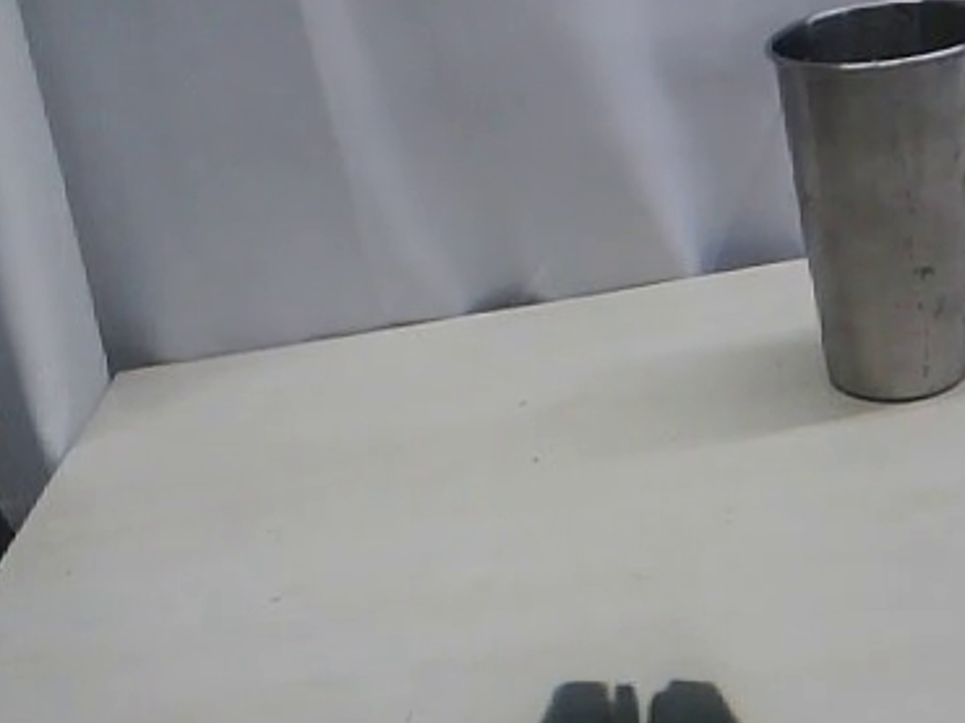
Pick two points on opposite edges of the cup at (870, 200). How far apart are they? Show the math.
Real size: about 16.0 cm
Opposite edges: (851, 392), (890, 2)
Apparent size = sqrt((890 - 851)^2 + (392 - 2)^2) = 392 px
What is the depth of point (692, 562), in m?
0.461
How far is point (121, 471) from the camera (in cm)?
59.5
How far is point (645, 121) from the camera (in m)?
0.636
